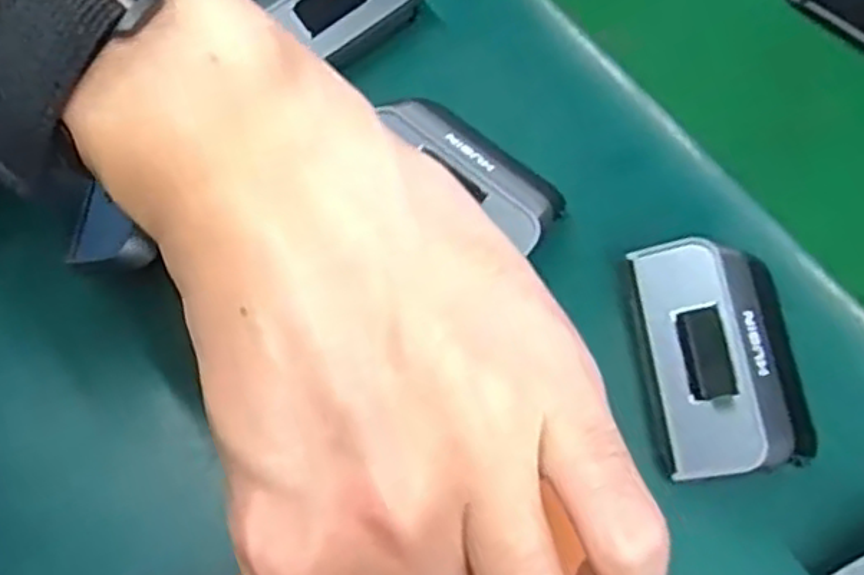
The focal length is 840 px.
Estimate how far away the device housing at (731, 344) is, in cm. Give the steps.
Opposite edges: (695, 237), (744, 475)
True size ≈ 7.9 cm
Size in pixels = √((744 - 695)² + (475 - 237)²) = 243 px
Depth = focal length · true size / size in pixels = 840 · 7.9 / 243 = 27.3 cm
